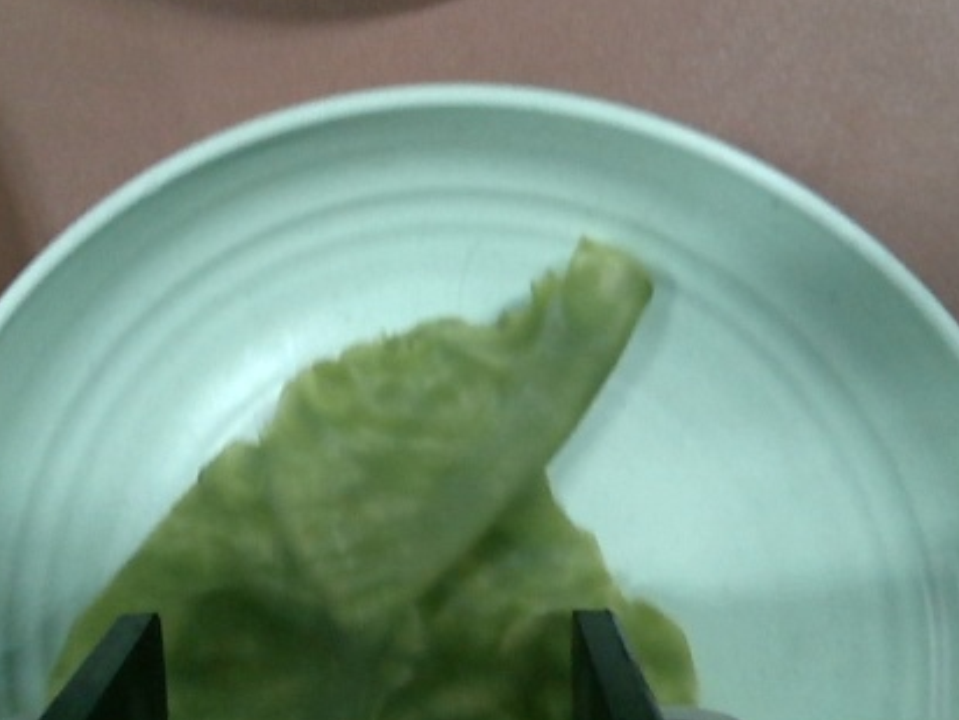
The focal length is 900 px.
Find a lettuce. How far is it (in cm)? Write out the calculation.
Location: (375, 611)
Edges: (87, 605), (599, 549)
Size in the image = sqrt((599 - 87)^2 + (605 - 549)^2) = 515 px
Actual size: about 9.3 cm
Depth = focal length * actual size / size in the image = 900 * 9.3 / 515 = 16.3 cm
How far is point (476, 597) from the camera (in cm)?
15.8
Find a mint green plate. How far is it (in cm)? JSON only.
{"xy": [841, 378], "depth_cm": 15.0}
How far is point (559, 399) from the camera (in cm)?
15.1
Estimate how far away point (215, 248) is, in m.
0.16
